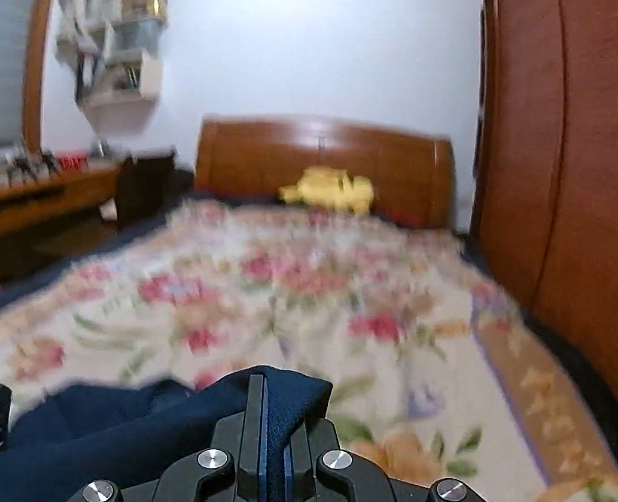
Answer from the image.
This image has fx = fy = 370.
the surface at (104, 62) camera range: 1.8 m
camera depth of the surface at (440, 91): 1.8 m
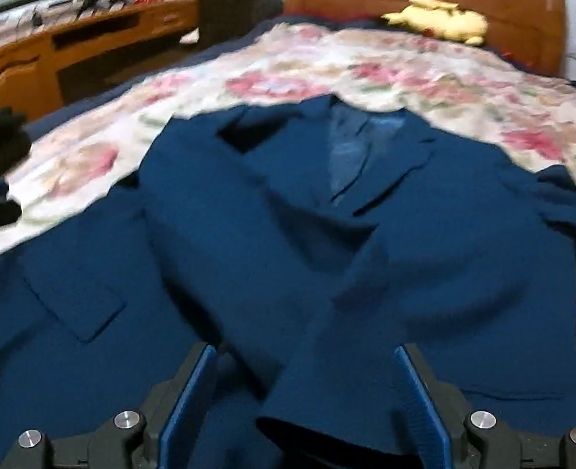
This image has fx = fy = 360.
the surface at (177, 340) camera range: 0.2 m
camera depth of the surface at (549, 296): 0.2 m
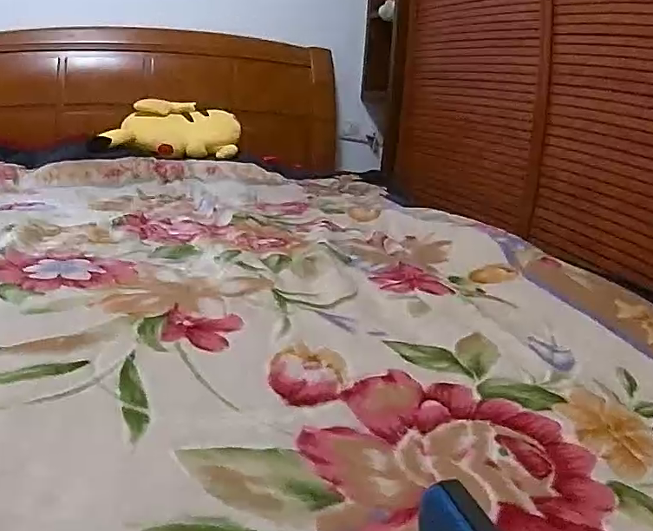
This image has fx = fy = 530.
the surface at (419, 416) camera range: 0.4 m
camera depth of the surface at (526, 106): 1.2 m
